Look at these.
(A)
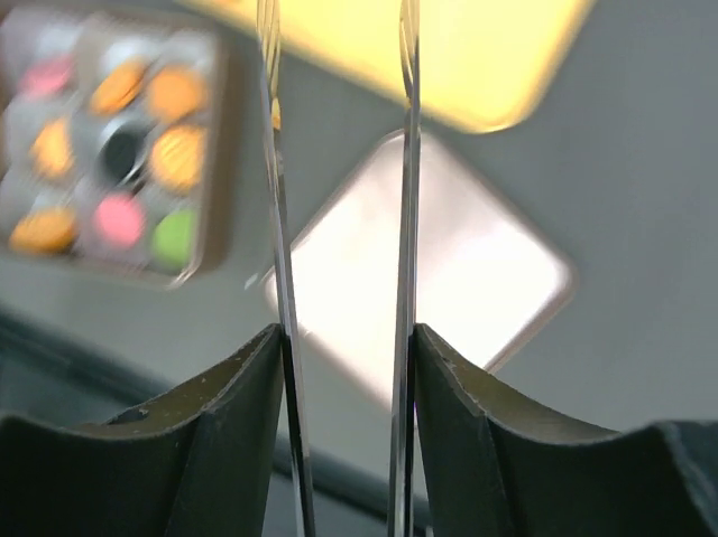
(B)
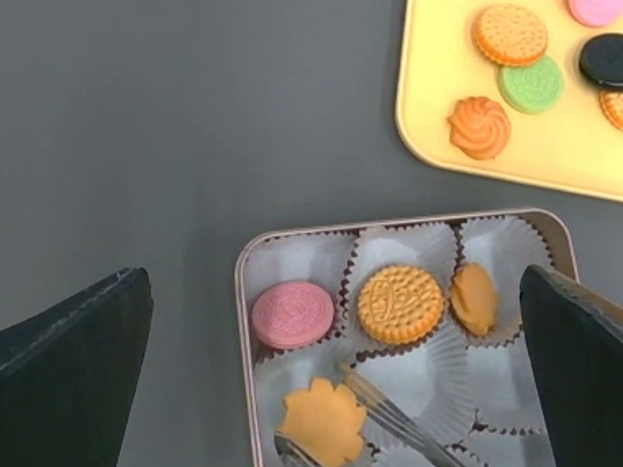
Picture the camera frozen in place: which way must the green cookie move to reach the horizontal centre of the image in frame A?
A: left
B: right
B
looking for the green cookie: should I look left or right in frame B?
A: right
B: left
A
